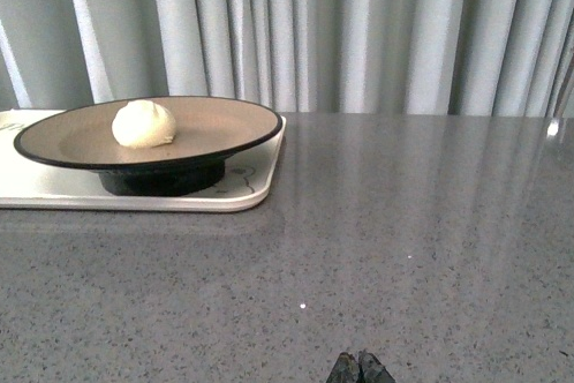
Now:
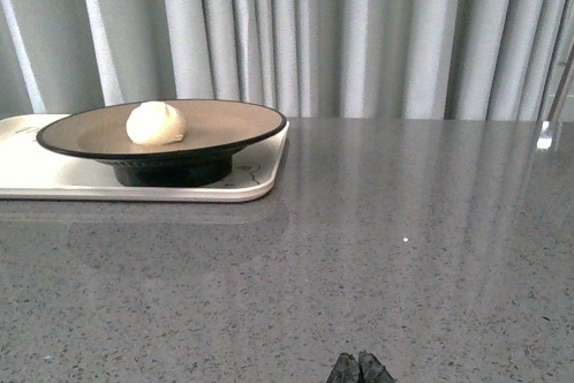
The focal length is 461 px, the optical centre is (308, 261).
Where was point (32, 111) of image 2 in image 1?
[17, 104]
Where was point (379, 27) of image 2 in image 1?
[381, 17]
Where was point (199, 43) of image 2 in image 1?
[192, 34]
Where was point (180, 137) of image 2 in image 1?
[169, 139]
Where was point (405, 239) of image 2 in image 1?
[409, 256]
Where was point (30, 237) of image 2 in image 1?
[7, 253]
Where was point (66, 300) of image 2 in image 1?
[41, 331]
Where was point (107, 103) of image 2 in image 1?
[96, 97]
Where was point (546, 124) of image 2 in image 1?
[554, 119]
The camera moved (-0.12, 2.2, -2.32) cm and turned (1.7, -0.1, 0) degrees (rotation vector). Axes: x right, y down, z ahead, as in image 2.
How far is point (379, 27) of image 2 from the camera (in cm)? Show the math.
In image 1: (381, 17)
Lens distortion: small
Corrected for the turn = (381, 17) rotated by (-1.7, 0.1, 0) degrees = (381, 34)
Disparity in y = 34 - 27 = 7 px, too small to triangulate
Depth ~ 64.1 cm
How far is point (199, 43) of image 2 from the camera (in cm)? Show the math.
In image 1: (192, 34)
Lens distortion: small
Corrected for the turn = (192, 34) rotated by (-1.7, 0.1, 0) degrees = (194, 51)
Disparity in y = 51 - 43 = 8 px, too small to triangulate
Depth ~ 64.2 cm
